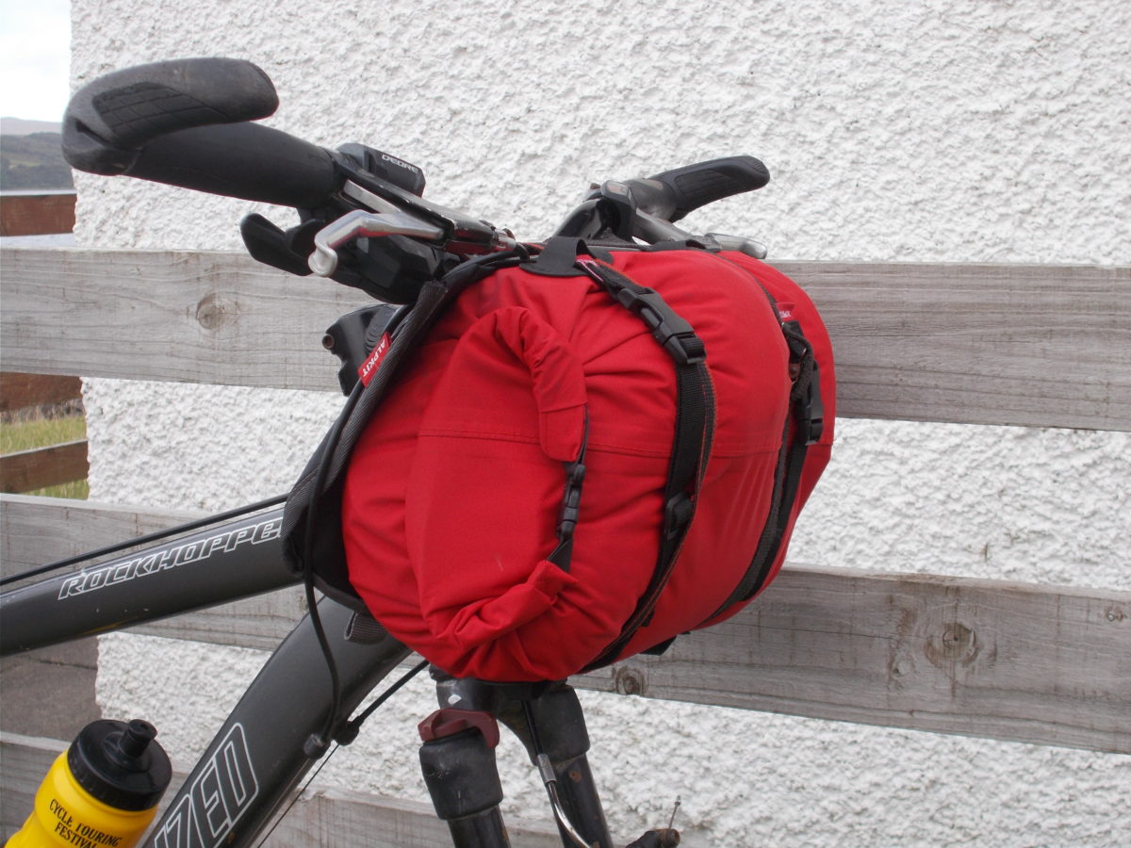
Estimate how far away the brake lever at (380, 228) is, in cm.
84.5
